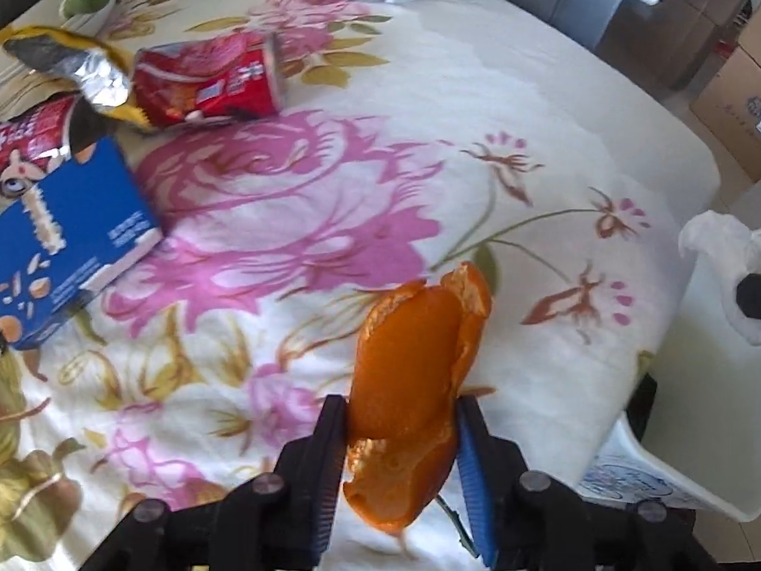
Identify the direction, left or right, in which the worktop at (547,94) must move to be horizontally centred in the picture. Left.
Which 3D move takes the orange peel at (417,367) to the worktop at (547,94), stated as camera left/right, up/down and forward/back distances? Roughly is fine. Right: 10 cm; up: 17 cm; forward: 13 cm.
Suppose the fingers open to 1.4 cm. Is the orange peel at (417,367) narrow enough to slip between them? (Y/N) N.
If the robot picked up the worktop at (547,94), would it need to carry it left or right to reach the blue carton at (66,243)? Left.
